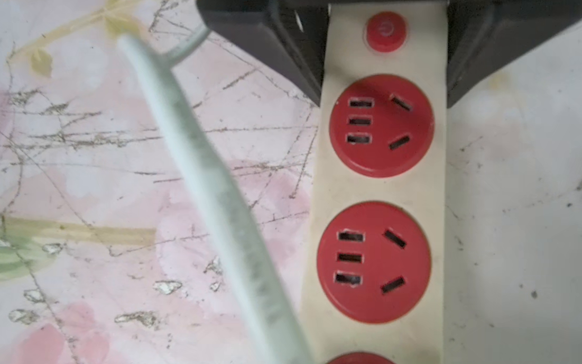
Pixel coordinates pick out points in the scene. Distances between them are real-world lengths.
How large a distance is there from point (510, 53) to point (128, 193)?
0.167m

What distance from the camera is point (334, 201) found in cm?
12.0

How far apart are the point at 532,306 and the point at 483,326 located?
0.064 feet

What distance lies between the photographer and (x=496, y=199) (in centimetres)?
13.7

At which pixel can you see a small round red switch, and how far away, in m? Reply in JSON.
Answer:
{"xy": [385, 31], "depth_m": 0.134}

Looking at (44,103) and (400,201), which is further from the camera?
(44,103)

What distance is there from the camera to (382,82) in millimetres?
127

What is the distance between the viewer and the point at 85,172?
0.619ft

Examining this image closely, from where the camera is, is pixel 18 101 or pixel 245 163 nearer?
pixel 245 163

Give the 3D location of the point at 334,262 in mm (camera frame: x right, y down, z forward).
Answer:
(14, 24, 112)

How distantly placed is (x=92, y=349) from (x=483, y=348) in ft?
0.536

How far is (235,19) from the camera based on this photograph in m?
0.099

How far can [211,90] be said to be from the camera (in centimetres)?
18.4

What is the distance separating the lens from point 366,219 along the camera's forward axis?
0.373 feet

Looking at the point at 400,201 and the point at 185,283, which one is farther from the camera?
the point at 185,283

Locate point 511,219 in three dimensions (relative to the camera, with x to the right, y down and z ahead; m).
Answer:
(0.089, 0.014, 0.133)

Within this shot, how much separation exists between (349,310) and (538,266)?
0.263 ft

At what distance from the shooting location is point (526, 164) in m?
0.137
